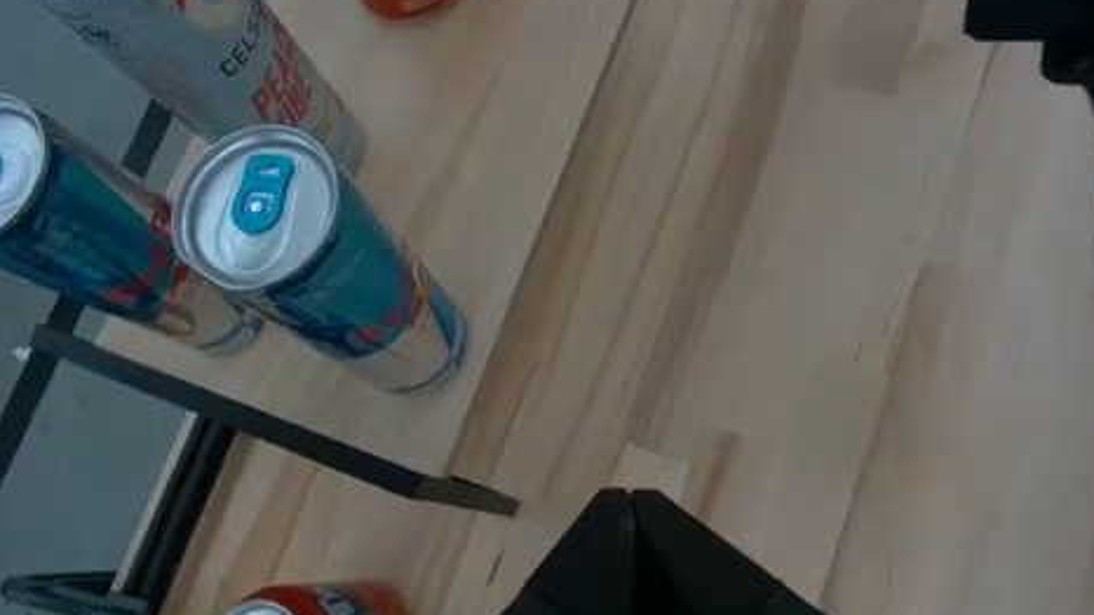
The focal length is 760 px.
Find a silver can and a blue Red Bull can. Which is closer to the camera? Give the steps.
Silver can: at (181, 26), depth ~ 25.0 cm
Blue Red Bull can: at (287, 240), depth ~ 21.3 cm
Depths: 21.3 < 25.0
Closer to the camera: blue Red Bull can
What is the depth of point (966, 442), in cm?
43.3
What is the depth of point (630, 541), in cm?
8.6
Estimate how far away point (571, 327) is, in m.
0.488
